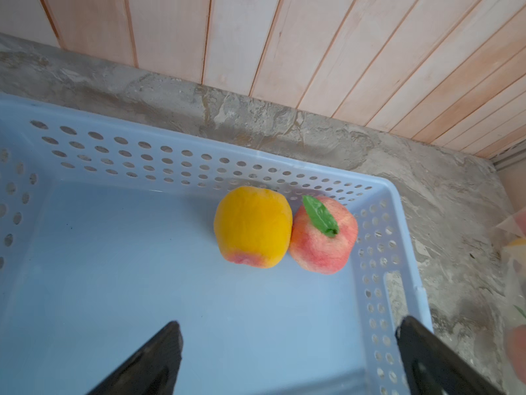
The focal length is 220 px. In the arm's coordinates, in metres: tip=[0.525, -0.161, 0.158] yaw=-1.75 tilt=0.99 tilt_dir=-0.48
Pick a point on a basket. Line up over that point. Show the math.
Basket: at (103, 261)
Where the gripper would land: (230, 322)
Offset right in the picture: about -0.110 m
Offset up in the picture: about 0.043 m
Picture right, in the arm's axes = (cos(yaw), sin(yaw)) = (cos(-1.75), sin(-1.75)) = (-0.178, -0.984)
Picture up, in the arm's axes = (-sin(yaw), cos(yaw)) = (0.984, -0.178)
Move = offset right * picture right + offset up * picture up = -0.110 * (-0.178, -0.984) + 0.043 * (0.984, -0.178) = (0.062, 0.101) m
New position = tip + move = (0.525, -0.161) + (0.062, 0.101) = (0.587, -0.060) m
Length of the move = sqrt(0.062^2 + 0.101^2) = 0.119 m
Lined up already (within 0.02 m)? 0.119 >= 0.02, so no
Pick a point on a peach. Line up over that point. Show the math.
Peach: at (320, 252)
Where the gripper would land: (230, 322)
Offset right in the picture: about 0.064 m
Offset up in the picture: about 0.054 m
Picture right, in the arm's axes = (cos(yaw), sin(yaw)) = (cos(-1.75), sin(-1.75)) = (-0.178, -0.984)
Picture up, in the arm's axes = (-sin(yaw), cos(yaw)) = (0.984, -0.178)
Move = offset right * picture right + offset up * picture up = 0.064 * (-0.178, -0.984) + 0.054 * (0.984, -0.178) = (0.042, -0.073) m
New position = tip + move = (0.525, -0.161) + (0.042, -0.073) = (0.567, -0.234) m
Length of the move = sqrt(0.042^2 + (-0.073)^2) = 0.084 m
Lined up already (within 0.02 m)? 0.084 >= 0.02, so no
